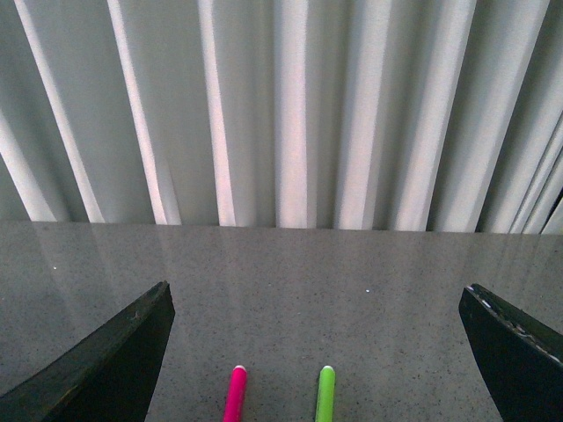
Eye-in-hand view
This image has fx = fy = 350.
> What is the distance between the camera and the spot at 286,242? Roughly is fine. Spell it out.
sixty-three centimetres
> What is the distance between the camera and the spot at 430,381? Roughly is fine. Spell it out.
thirty-eight centimetres
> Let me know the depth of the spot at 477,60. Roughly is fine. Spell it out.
fifty-two centimetres
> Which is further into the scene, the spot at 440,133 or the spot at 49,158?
the spot at 49,158
